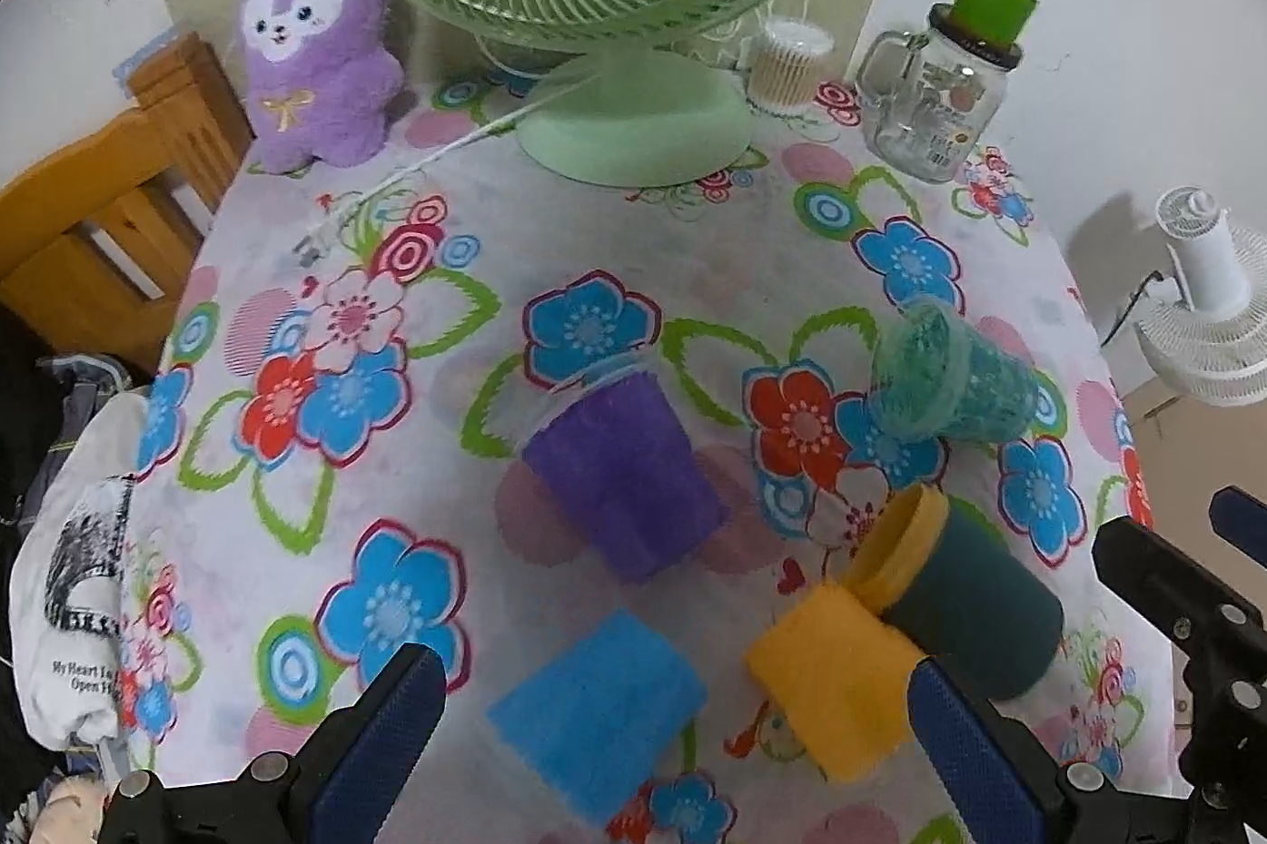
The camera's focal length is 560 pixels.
Does the purple cup measure less than 0.058 m from side to side?
A) Yes
B) No
B
What depth does the camera see the purple cup at?
A) 0.102 m
B) 0.048 m
C) 0.214 m
C
